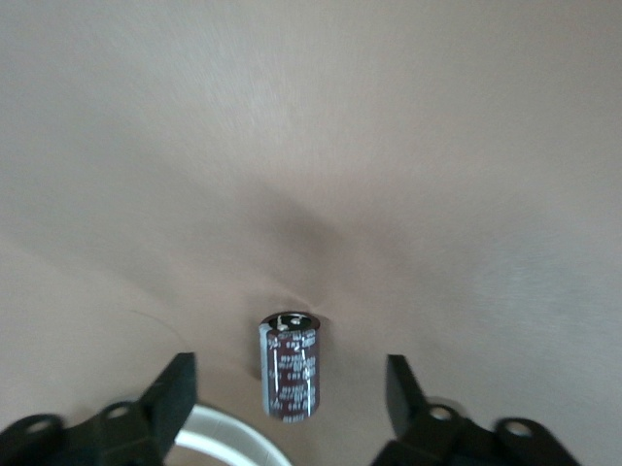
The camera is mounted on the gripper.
Looking down the gripper's axis, how far ahead of the tips is the dark brown capacitor at pixel [288, 334] (cm)? Roughly is fine. -> 2 centimeters.
